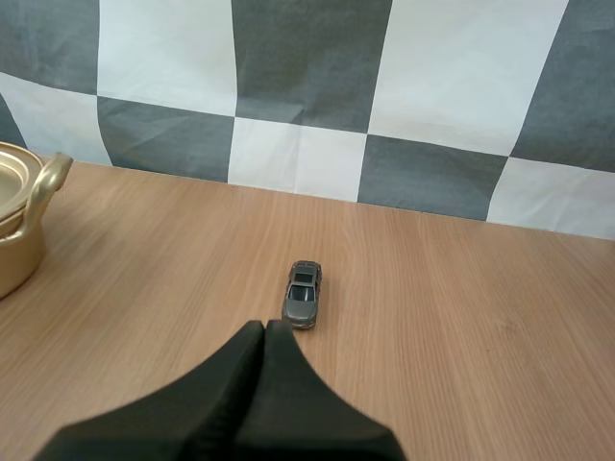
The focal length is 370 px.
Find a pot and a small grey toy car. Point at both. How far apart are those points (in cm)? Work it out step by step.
Pot: pixel (17, 228), depth ~ 24.7 cm
Small grey toy car: pixel (300, 309), depth ~ 27.6 cm
Difference across the image ~ 19.8 cm
Depth difference = 27.6 - 24.7 = 2.9 cm
Total distance = sqrt(difference across the image**2 + depth difference**2) = sqrt(19.8**2 + 2.9**2) = 20.0 cm
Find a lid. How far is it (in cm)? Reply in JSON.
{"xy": [20, 165], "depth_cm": 29.9}
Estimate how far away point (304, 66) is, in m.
0.40
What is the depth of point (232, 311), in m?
0.29
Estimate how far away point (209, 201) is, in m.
0.41
